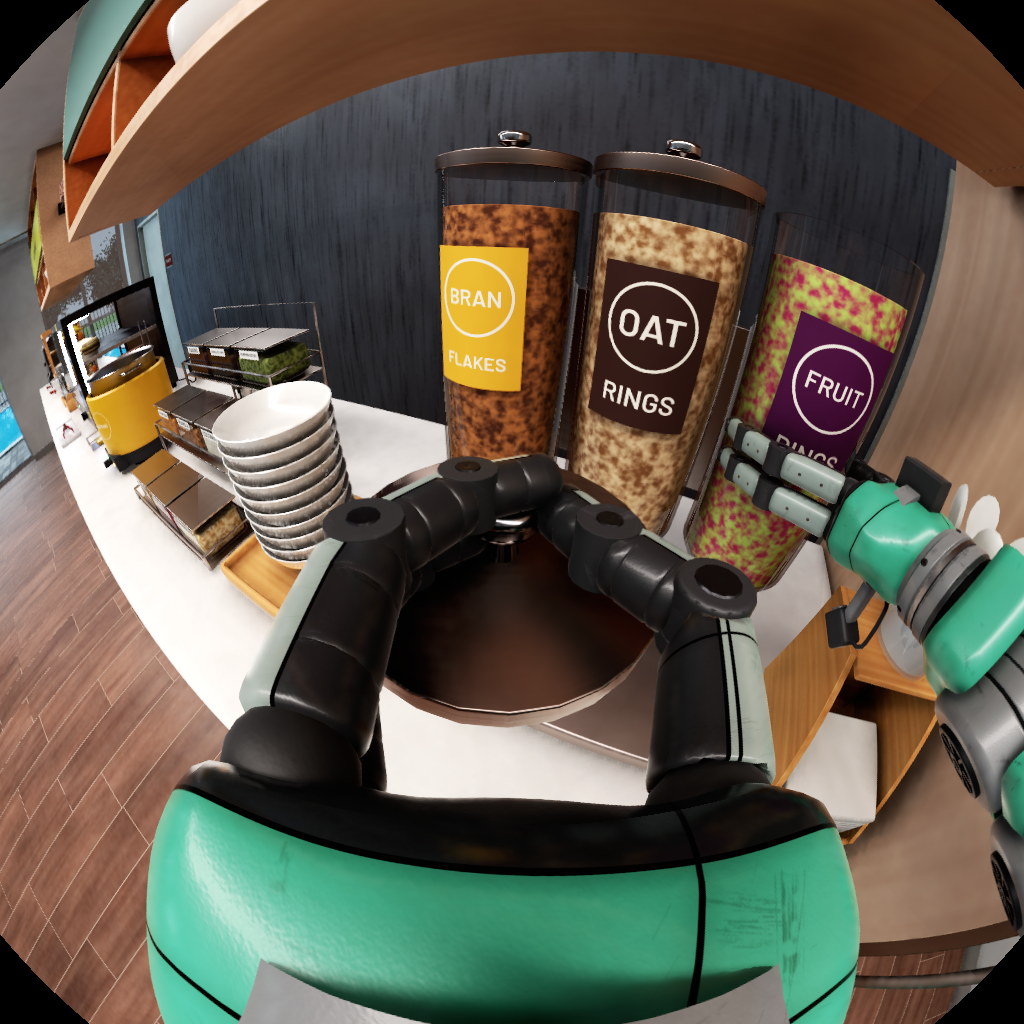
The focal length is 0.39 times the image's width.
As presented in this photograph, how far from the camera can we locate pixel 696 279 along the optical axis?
18.9 centimetres

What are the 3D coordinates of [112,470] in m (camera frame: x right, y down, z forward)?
(-1.181, -0.123, 0.756)

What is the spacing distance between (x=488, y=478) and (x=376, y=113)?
259.1 centimetres

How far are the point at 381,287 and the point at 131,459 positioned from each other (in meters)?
1.78

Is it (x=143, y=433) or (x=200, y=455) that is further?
(x=143, y=433)

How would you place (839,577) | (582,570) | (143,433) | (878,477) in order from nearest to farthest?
(582,570), (878,477), (839,577), (143,433)

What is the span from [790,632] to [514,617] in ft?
1.99

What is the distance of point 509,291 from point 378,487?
555 millimetres

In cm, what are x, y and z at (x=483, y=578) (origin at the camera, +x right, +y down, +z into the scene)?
(-0.9, 2.2, 12.9)

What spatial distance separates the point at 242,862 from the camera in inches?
0.72

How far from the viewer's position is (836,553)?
0.17 metres

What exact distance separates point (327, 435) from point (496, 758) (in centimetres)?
41.8

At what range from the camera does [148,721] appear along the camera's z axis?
1004mm

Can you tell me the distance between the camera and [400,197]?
1.63 meters

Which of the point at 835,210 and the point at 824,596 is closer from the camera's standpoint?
the point at 824,596

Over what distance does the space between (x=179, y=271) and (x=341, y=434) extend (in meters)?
4.43

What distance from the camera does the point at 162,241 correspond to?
2543mm

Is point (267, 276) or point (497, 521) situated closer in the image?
point (497, 521)

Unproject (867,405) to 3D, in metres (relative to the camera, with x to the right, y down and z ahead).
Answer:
(0.227, -0.068, 0.178)

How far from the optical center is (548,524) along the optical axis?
11.6cm

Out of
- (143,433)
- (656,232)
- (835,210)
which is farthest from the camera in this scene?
(835,210)

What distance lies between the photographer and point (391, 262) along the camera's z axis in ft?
6.26

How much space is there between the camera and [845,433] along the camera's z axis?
19.3 centimetres
